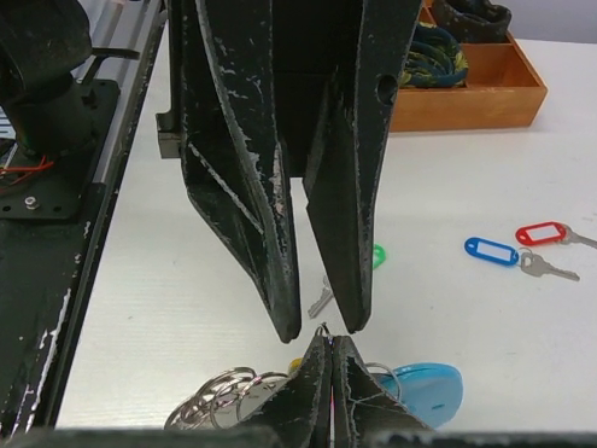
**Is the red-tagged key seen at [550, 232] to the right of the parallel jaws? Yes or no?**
Yes.

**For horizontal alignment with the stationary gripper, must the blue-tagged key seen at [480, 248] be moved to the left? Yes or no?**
Yes.

